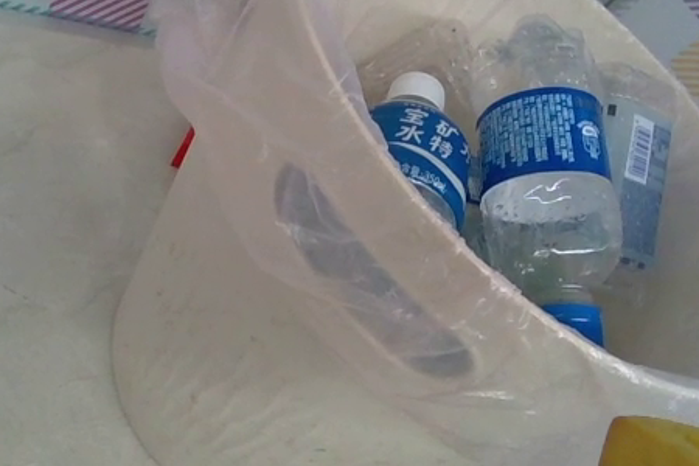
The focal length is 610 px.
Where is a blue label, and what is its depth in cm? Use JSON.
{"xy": [538, 131], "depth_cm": 26.1}
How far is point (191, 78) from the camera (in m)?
0.22
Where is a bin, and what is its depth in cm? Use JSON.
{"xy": [431, 328], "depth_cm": 17.8}
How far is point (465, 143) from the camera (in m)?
0.28
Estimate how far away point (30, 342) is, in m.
0.39
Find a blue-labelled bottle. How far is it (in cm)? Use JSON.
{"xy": [549, 196], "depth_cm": 25.3}
